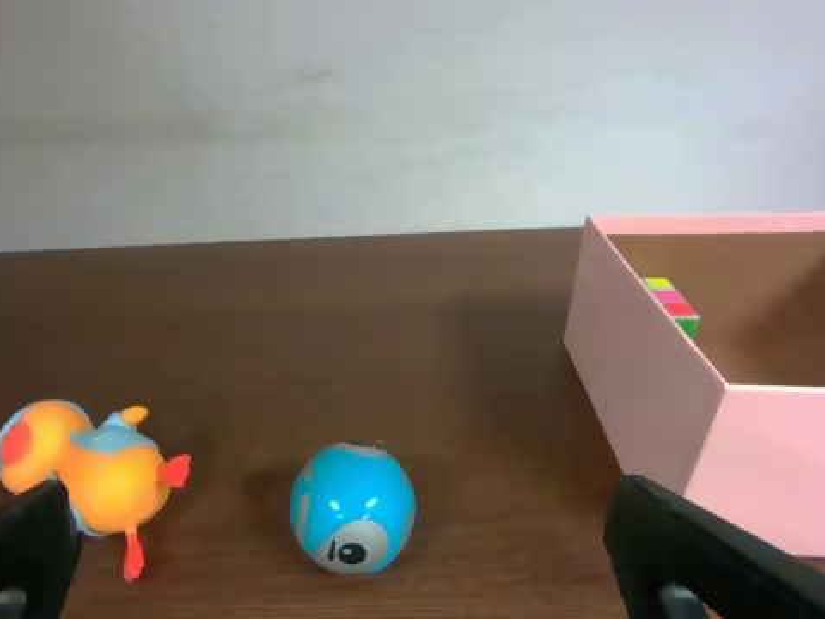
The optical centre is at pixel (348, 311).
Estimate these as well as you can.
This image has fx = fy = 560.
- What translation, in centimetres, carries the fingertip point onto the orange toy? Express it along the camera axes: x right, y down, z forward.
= (-11.7, 4.1, 17.7)
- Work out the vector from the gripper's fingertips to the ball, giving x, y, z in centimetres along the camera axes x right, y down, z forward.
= (0.3, 4.4, 14.9)
